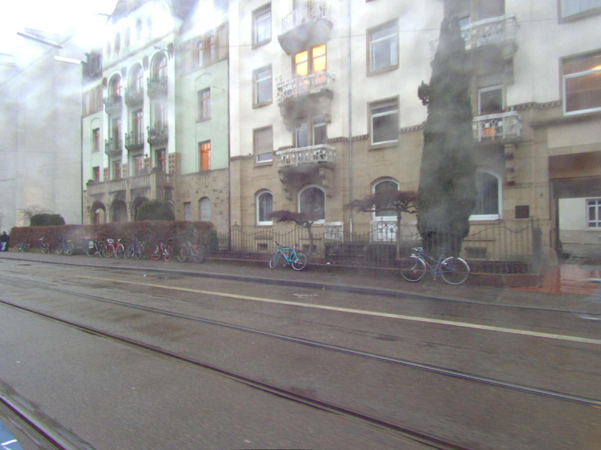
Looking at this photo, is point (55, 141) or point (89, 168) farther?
point (55, 141)

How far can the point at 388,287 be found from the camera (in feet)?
33.1

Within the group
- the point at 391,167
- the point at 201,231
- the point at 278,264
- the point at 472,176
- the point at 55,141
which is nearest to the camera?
the point at 472,176

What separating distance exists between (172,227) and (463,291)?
48.1 feet

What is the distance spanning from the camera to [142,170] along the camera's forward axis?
99.1 feet

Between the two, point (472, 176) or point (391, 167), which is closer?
point (472, 176)

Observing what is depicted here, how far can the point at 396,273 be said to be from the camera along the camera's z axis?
1102cm

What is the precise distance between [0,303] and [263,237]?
14.7m

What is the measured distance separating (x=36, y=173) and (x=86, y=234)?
27.1 m

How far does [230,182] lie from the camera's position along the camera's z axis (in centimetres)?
2320

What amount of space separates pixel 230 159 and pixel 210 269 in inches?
399

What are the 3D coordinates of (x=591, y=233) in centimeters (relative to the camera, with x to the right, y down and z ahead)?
(2383, 67, 3249)

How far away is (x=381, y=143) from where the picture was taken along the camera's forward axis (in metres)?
18.1

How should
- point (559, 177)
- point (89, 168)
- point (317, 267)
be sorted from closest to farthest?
point (317, 267), point (559, 177), point (89, 168)

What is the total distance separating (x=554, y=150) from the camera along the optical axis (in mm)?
13884

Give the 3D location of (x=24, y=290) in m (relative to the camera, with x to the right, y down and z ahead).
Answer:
(-7.53, 1.73, 9.75)

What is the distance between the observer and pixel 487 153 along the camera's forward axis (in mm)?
15009

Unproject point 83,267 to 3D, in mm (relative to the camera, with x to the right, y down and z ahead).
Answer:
(-9853, 1895, 16436)

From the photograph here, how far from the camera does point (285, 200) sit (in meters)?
20.5

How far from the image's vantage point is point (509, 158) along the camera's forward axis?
14.1m

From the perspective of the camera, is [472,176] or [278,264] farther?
[278,264]

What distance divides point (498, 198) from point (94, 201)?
91.3ft

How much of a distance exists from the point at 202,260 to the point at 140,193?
12.2 meters
